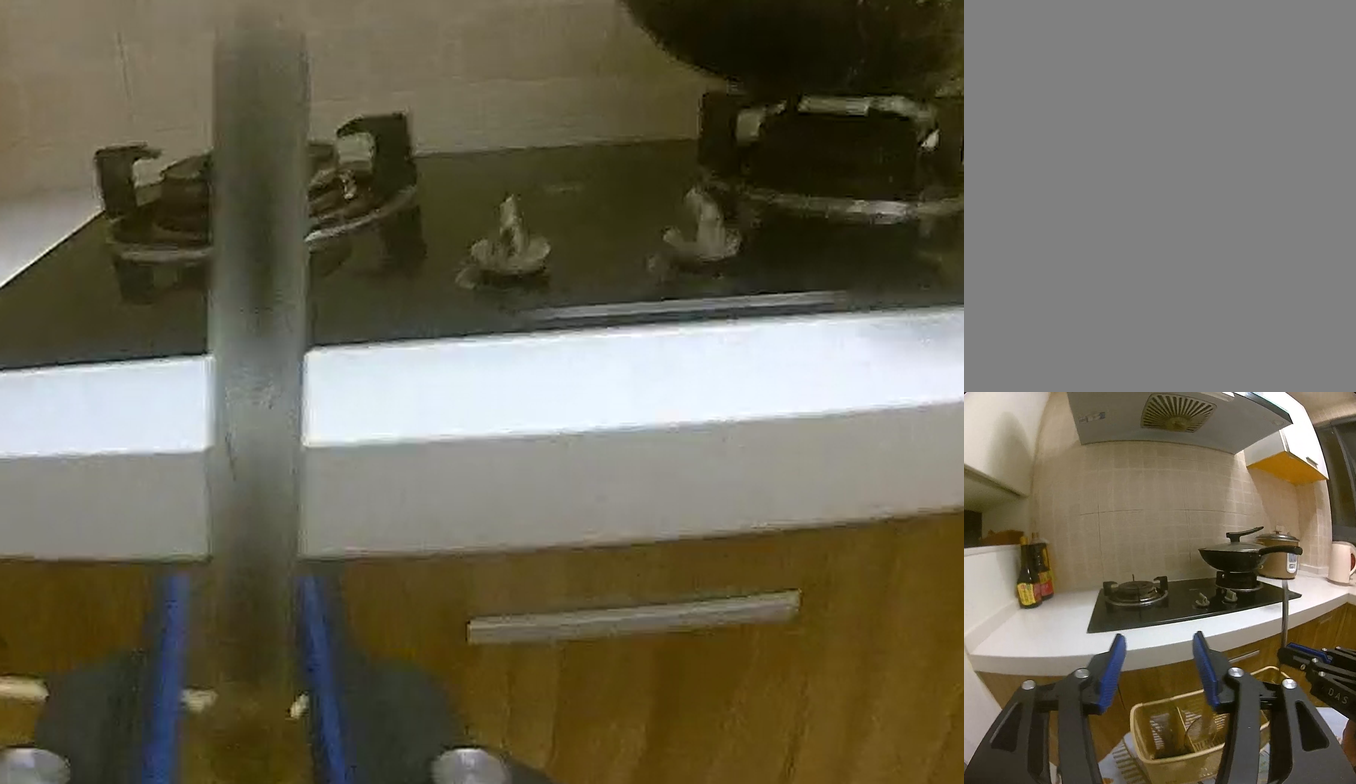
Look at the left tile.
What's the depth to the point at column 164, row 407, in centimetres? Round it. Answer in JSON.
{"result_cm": 37}
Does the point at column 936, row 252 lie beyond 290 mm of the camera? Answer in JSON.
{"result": true}
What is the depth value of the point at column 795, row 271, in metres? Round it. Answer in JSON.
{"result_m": 0.45}
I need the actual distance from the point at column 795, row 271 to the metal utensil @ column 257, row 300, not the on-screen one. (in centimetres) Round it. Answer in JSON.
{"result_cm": 39}
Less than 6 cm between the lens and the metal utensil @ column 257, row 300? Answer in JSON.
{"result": false}
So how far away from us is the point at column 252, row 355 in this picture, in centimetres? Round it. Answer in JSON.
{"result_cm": 12}
